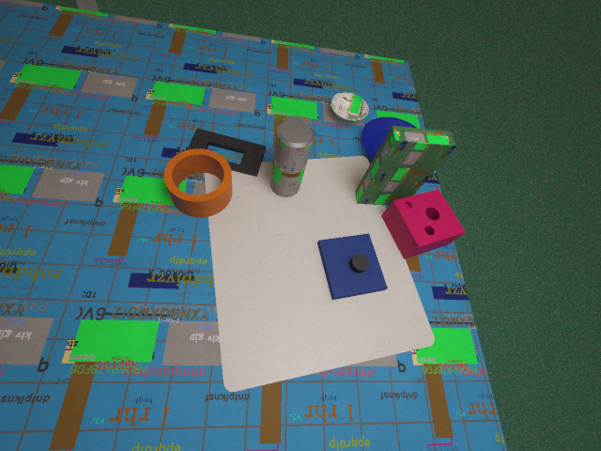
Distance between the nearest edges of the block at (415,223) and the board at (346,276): 2 inches
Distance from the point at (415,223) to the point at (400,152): 5 inches
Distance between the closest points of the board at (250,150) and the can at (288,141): 1 inch
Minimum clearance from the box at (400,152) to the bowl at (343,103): 6 inches
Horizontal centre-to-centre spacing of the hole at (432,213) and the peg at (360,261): 6 inches
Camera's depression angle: 61 deg
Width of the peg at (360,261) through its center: 1 inch
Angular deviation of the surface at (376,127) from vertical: 70 deg
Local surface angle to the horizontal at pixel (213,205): 90 deg
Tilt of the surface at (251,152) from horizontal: 0 deg
